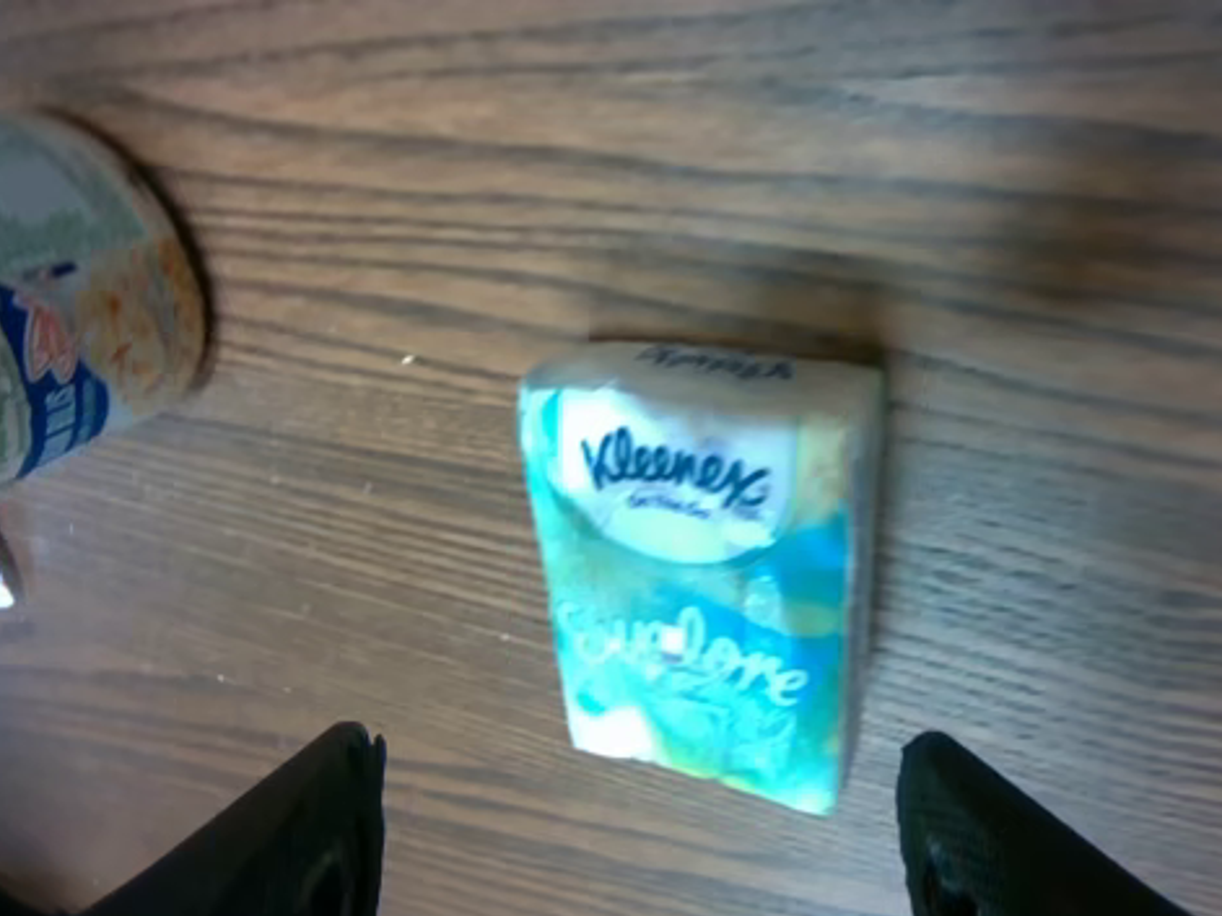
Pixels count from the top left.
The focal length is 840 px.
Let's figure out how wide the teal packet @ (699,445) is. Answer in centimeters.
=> Close to 5.2 centimeters.
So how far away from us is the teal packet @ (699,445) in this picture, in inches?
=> It's about 4.7 inches away.
